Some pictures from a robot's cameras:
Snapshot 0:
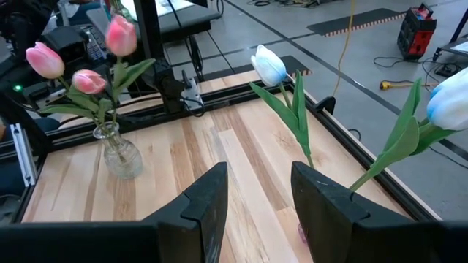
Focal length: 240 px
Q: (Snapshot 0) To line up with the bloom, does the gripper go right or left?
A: left
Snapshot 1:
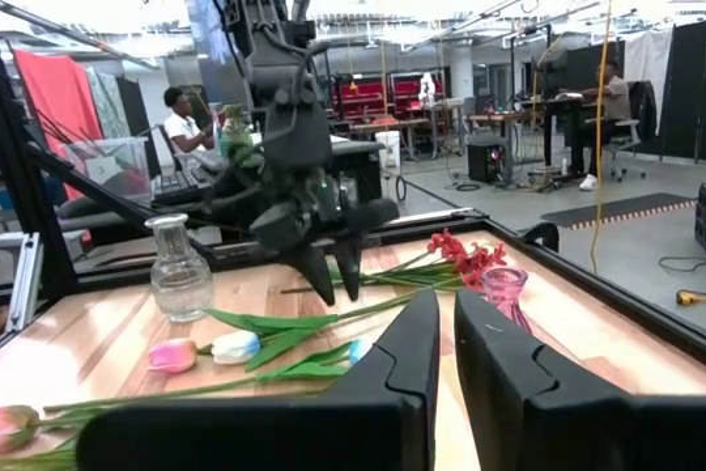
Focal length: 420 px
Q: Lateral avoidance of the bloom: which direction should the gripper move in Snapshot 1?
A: right
